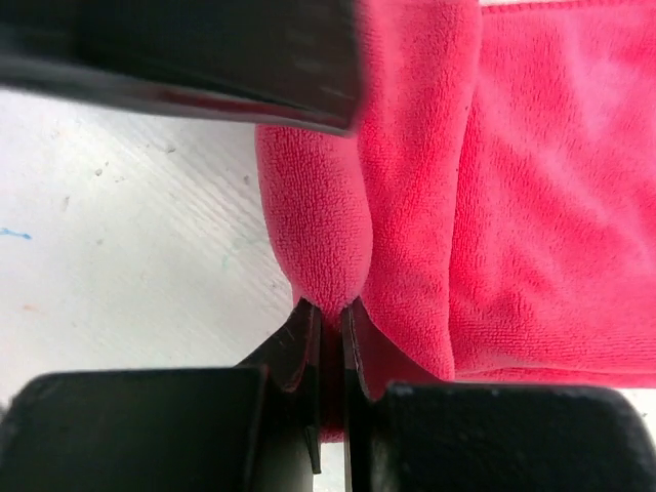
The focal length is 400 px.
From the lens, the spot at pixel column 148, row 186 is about 7 in away.
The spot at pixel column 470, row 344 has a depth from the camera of 7 in.
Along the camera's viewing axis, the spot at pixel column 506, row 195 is 6 in out.
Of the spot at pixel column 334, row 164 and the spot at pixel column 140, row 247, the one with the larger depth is the spot at pixel column 140, row 247.
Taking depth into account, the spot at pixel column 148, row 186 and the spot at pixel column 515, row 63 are 6 in apart.
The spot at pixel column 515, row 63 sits 6 in from the camera.
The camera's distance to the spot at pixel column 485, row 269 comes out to 6 in.
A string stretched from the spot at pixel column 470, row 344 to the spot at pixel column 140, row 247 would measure 6 in.
